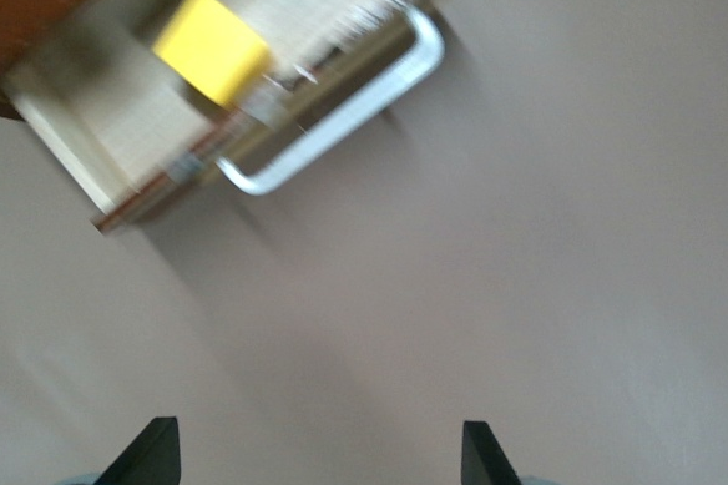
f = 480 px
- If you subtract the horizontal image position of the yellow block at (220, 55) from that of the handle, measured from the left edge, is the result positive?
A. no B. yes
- B.
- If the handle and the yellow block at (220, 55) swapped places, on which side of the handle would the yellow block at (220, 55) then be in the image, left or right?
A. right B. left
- A.
